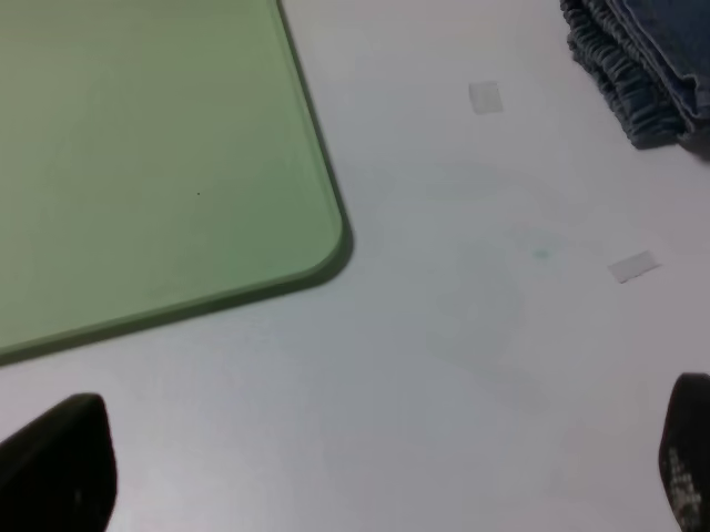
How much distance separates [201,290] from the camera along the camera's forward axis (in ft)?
1.306

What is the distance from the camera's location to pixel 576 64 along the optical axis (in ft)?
1.567

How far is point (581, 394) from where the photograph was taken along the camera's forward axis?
1.170 feet

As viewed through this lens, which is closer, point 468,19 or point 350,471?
point 350,471

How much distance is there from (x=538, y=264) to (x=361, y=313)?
0.109 metres

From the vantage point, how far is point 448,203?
0.423 m

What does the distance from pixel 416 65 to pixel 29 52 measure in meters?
0.291

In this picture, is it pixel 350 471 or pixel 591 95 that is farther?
pixel 591 95

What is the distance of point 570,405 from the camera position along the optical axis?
35.4 cm

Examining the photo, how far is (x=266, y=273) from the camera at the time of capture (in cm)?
40.2

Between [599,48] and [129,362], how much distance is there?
0.358 metres

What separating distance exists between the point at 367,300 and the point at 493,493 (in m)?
0.124

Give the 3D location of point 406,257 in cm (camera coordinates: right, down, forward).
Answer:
(3.1, -0.4, 40.5)

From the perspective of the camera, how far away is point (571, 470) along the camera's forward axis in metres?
0.337

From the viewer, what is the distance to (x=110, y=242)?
41.9 centimetres

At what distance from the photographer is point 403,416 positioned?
35.5 cm

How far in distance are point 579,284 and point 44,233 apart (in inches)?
12.83

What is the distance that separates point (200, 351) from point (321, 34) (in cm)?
26.3

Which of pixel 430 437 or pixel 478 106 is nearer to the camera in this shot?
pixel 430 437

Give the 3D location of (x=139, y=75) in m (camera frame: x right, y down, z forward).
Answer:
(-0.156, -0.137, 0.492)

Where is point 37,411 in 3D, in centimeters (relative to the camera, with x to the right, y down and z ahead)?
(-17.0, 7.9, 36.6)
